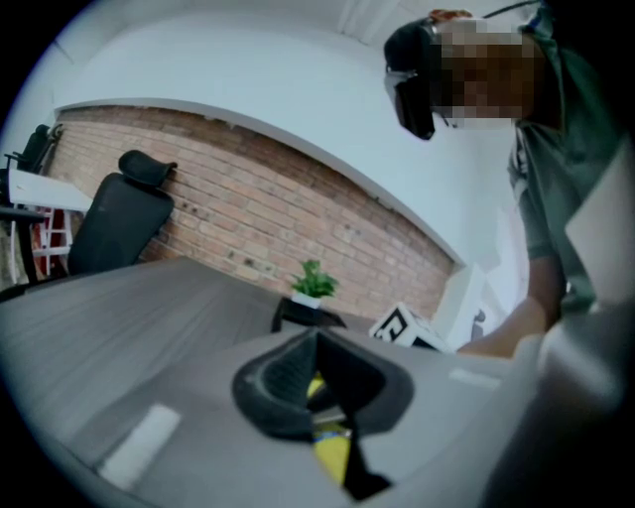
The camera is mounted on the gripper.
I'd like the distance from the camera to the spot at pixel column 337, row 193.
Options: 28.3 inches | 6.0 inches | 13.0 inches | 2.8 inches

28.3 inches

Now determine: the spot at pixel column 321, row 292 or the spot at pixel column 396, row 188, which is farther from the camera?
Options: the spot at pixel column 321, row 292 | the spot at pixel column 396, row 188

the spot at pixel column 396, row 188

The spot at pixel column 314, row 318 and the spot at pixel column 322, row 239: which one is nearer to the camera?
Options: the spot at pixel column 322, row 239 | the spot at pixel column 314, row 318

the spot at pixel column 314, row 318

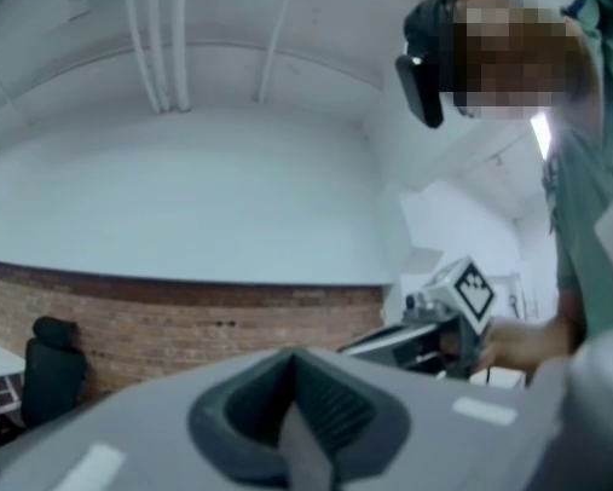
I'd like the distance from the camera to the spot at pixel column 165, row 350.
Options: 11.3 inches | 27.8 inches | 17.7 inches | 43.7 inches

27.8 inches

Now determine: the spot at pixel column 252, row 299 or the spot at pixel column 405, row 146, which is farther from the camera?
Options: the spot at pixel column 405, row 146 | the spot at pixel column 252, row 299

the spot at pixel column 405, row 146

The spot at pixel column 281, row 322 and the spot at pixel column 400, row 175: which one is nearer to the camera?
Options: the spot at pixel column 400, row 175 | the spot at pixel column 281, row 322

the spot at pixel column 281, row 322

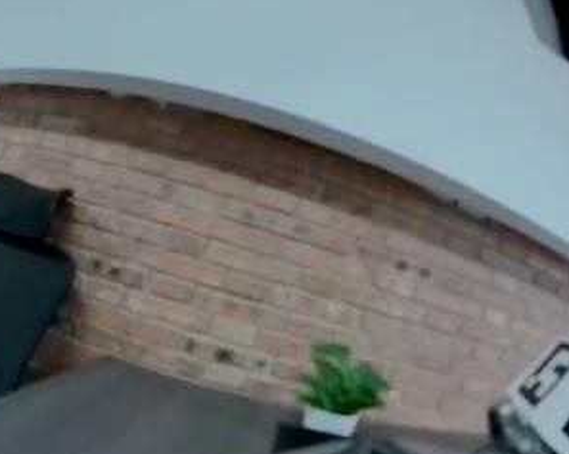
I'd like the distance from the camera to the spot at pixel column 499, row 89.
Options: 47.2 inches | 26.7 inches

26.7 inches

